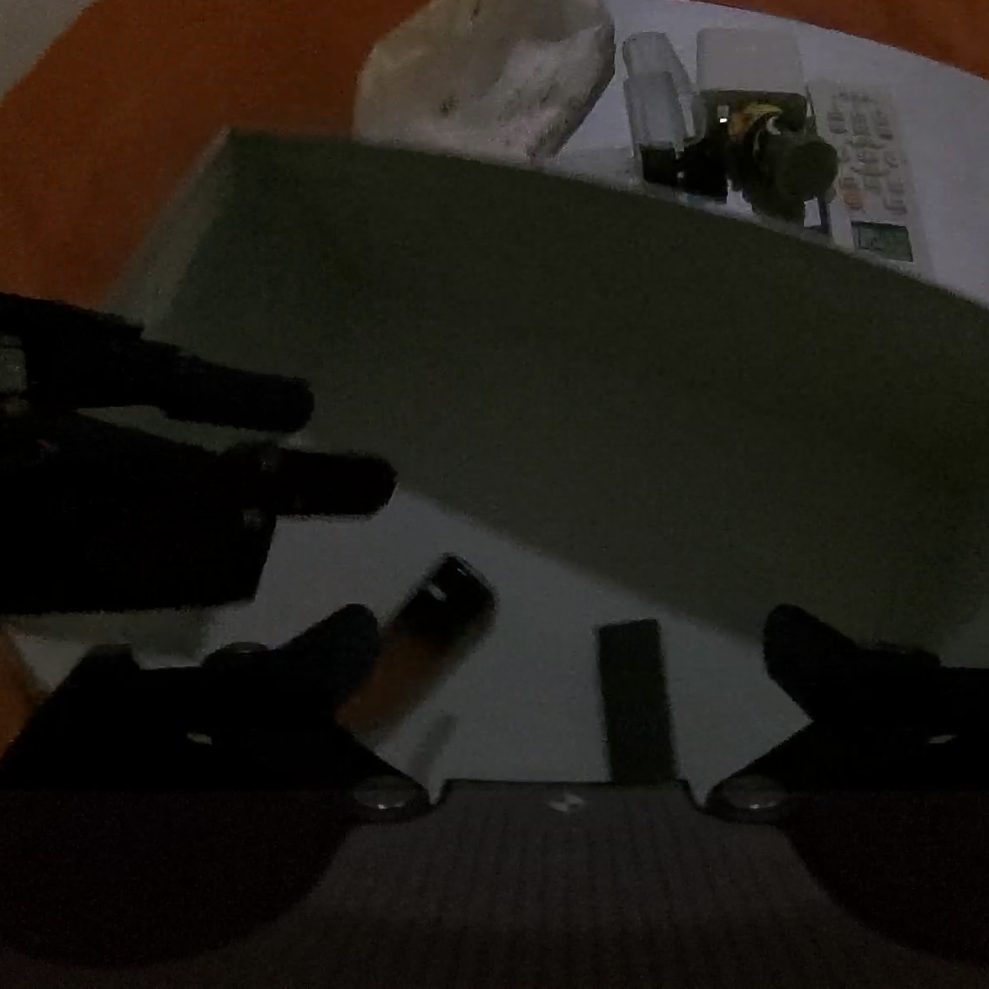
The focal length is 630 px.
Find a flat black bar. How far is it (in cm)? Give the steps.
Location: (637, 695)
Opposite edges: (602, 710), (669, 700)
Apparent span = sqrt((669 - 602)^2 + (710 - 700)^2) = 68 px
Physical span: about 2.7 cm
Distance = focal length * physical span / apparent span = 630 * 2.7 / 68 = 25.0 cm
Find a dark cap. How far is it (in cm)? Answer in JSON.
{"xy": [429, 645], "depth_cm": 25.7}
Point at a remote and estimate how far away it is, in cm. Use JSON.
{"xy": [870, 157], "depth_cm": 27.0}
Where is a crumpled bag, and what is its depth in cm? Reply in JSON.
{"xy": [492, 81], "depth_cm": 29.2}
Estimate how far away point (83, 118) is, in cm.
50.9
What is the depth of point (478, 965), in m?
0.04
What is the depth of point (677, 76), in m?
0.29
